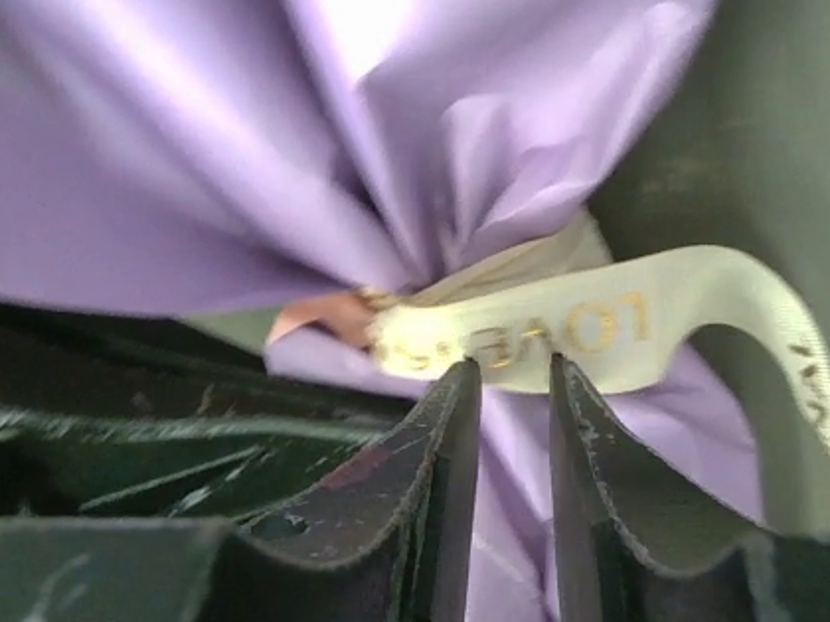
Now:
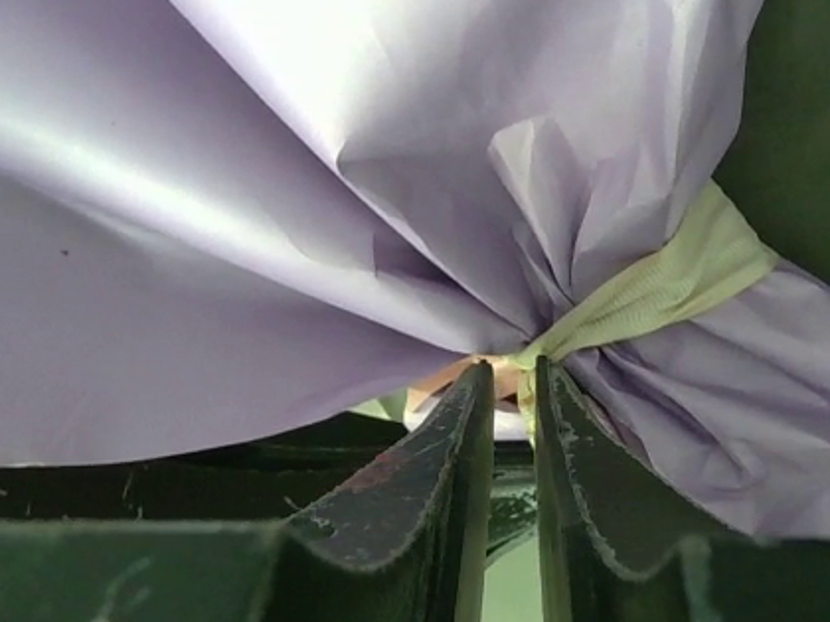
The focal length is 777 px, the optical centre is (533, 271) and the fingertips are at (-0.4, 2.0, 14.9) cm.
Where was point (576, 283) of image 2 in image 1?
[473, 247]
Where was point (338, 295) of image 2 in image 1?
[284, 199]
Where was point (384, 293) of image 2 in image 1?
[325, 211]
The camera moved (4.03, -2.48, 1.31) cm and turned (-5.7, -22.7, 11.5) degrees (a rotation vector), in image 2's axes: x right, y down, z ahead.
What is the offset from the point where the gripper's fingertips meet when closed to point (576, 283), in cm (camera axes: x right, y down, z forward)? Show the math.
In image 1: (473, 247)
Lens distortion: small
Corrected for the turn = (473, 247) rotated by (5.7, 22.7, -11.5) degrees = (776, 146)
Parallax in x = 776 - 576 = 200 px
Pixels from centre = 776 - 533 = 243 px
Depth = (focal length * move right - pixels from centre * move ahead) / parallax = (777 * 4.03 - 243 * 1.31) / 200 = (3131.31 - 318.33) / 200 = 2812.98 / 200 = 14.1 cm
Right of the camera = (x - centre x) * depth / focal length = (576 - 533) * 14.1 / 777 = 0.8 cm
Down from the camera = (y - centre y) * depth / focal length = (283 - 271) * 14.1 / 777 = 0.2 cm
From the fingertips = (right, down, depth) - fingertips = (0.8, 0.2, 14.1) - (-0.4, 2.0, 14.9) = (1.2, -1.8, -0.8) cm
Would closing now pinch that exact spot? maybe
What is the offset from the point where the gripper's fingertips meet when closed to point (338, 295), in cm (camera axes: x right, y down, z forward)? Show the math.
In image 1: (284, 199)
Lens distortion: small
Corrected for the turn = (284, 199) rotated by (5.7, 22.7, -11.5) degrees = (581, 144)
Parallax in x = 581 - 338 = 243 px
Pixels from centre = 581 - 533 = 48 px
Depth = (focal length * move right - pixels from centre * move ahead) / parallax = (777 * 4.03 - 48 * 1.31) / 243 = (3131.31 - 62.88) / 243 = 3068.43 / 243 = 12.6 cm
Right of the camera = (x - centre x) * depth / focal length = (338 - 533) * 12.6 / 777 = -3.2 cm
Down from the camera = (y - centre y) * depth / focal length = (295 - 271) * 12.6 / 777 = 0.4 cm
From the fingertips = (right, down, depth) - fingertips = (-3.2, 0.4, 12.6) - (-0.4, 2.0, 14.9) = (-2.8, -1.6, -2.3) cm
Would closing now pinch that exact spot? no
